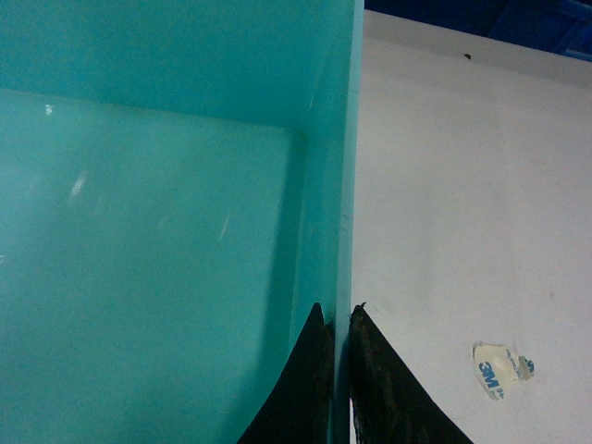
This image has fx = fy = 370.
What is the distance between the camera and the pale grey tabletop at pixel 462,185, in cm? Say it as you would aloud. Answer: twenty-four centimetres
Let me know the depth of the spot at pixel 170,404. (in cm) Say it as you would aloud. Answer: sixteen centimetres
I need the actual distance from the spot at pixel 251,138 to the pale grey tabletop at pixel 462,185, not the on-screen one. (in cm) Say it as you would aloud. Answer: fourteen centimetres
